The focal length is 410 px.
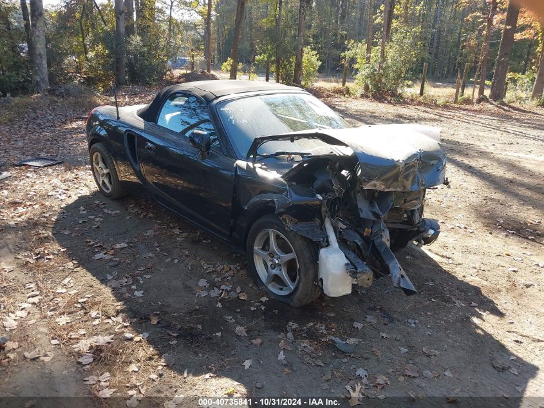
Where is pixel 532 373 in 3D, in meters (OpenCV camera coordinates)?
(1.93, 1.25, 3.01)

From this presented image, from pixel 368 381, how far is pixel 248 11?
68.5 m

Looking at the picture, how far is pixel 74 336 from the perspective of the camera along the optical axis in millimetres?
3289

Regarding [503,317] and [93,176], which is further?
[93,176]

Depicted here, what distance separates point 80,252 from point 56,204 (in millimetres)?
1650

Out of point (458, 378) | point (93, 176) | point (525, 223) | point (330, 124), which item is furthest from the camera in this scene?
point (93, 176)

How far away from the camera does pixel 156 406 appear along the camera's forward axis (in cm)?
267

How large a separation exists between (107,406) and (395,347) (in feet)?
7.06

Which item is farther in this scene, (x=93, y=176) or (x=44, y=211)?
(x=93, y=176)

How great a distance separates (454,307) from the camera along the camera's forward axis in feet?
12.3

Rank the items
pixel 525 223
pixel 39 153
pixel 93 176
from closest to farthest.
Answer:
pixel 525 223, pixel 93 176, pixel 39 153

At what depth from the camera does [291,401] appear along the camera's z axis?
8.92 ft

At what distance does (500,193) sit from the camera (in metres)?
6.61

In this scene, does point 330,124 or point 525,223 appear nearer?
point 330,124

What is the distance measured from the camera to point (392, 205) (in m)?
3.45

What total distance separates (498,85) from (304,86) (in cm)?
974

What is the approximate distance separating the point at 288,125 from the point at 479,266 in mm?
2620

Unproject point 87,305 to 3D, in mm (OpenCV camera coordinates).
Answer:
(-1674, 922, 3676)

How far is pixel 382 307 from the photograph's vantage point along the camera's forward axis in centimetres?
372

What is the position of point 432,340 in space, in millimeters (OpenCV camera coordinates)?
(1316, 1115, 3330)

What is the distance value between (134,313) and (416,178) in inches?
106

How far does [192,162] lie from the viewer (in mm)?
4203

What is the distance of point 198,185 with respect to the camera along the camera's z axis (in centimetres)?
418
